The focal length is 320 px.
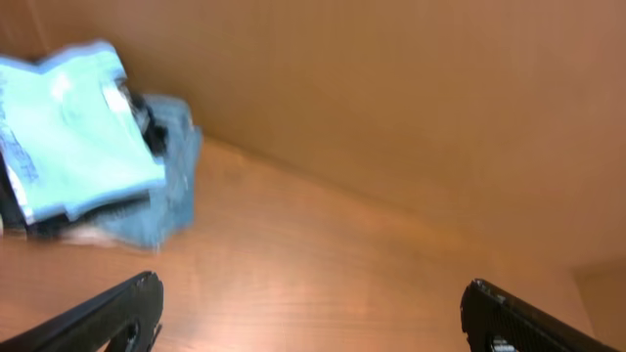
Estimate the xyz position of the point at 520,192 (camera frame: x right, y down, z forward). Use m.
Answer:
(0.456, 0.034, 0.695)

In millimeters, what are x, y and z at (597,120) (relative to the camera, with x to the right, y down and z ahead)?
(461, -91, 512)

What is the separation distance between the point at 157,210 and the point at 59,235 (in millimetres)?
152

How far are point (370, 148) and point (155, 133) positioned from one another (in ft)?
1.280

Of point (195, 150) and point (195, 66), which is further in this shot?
point (195, 150)

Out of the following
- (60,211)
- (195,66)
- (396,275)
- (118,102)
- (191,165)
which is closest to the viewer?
(60,211)

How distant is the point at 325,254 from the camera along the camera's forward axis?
0.668 m

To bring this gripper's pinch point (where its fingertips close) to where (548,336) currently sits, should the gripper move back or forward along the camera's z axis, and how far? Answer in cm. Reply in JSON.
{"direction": "back", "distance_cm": 3.3}

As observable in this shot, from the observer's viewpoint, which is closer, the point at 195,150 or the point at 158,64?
the point at 158,64

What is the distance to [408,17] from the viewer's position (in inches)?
16.22

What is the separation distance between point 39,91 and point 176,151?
19.1cm

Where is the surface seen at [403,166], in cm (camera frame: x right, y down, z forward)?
(18.9, -2.1, 67.2)

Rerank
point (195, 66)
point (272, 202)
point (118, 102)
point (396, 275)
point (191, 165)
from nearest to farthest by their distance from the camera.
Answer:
point (118, 102), point (195, 66), point (191, 165), point (272, 202), point (396, 275)

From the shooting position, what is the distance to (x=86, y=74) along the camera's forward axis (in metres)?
0.448

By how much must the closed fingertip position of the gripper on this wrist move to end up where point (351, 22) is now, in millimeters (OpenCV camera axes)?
(52, -242, 331)

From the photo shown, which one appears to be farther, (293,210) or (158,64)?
(293,210)

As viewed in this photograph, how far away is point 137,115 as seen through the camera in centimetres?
49.5

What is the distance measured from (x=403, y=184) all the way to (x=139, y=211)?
0.529 meters

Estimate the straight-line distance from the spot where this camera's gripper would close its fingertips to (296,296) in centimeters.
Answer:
53.9

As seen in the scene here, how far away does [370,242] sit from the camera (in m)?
0.734

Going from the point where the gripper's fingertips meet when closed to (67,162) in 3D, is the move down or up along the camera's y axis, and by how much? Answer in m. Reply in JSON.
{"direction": "up", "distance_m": 0.051}

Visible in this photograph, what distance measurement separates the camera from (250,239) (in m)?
0.614

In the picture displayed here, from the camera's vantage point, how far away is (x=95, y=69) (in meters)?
0.461

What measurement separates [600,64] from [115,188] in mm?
673

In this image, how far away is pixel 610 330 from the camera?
2.933ft

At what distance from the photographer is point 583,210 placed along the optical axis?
0.726 m

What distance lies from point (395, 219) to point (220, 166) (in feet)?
1.460
